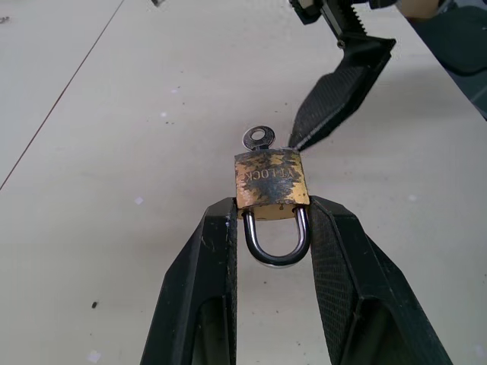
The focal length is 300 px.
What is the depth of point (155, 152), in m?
0.232
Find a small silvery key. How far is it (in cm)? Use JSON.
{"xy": [259, 138], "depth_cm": 11.0}
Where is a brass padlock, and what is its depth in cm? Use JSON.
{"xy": [271, 188], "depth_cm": 9.5}
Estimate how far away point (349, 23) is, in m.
0.148
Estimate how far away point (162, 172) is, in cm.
21.9
